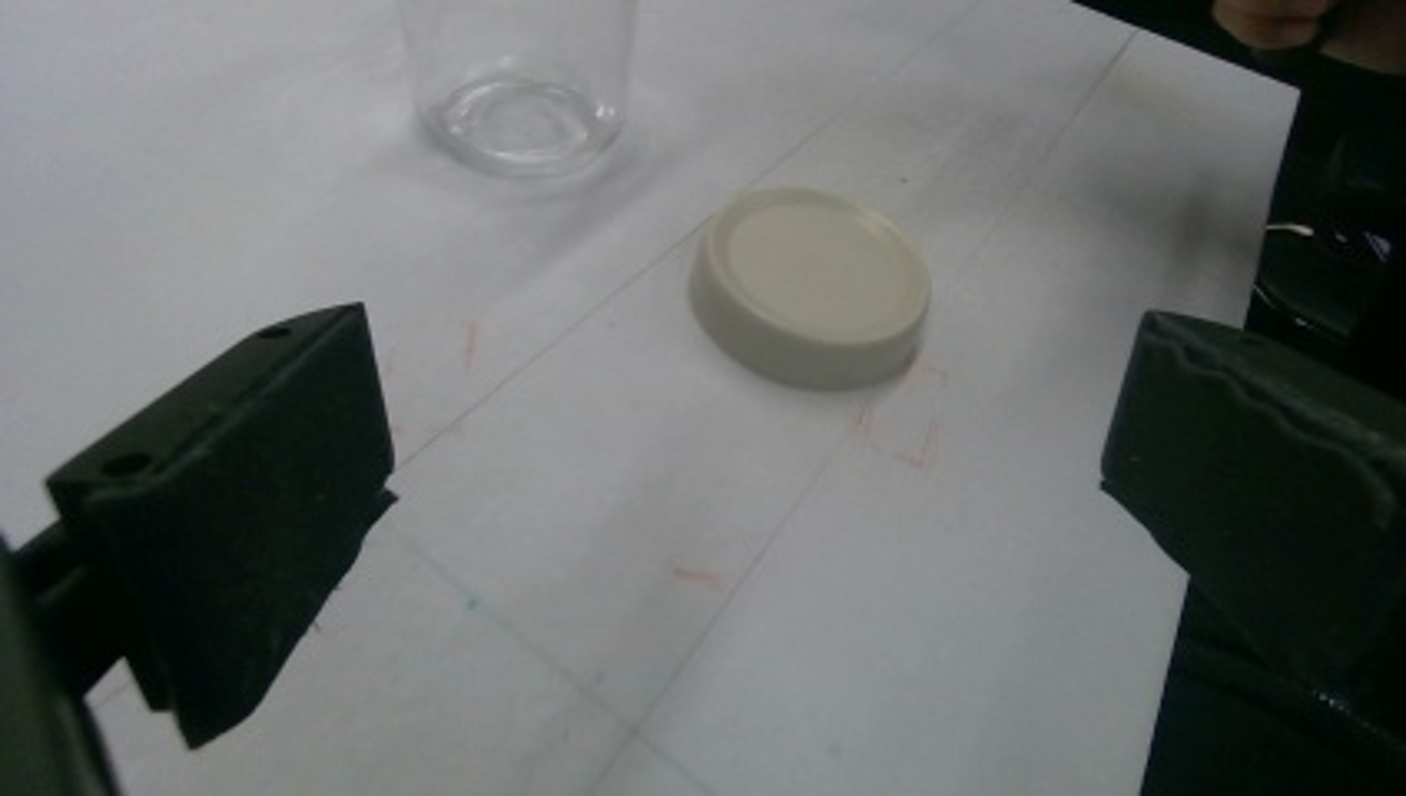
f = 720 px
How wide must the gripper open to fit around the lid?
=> 81 millimetres
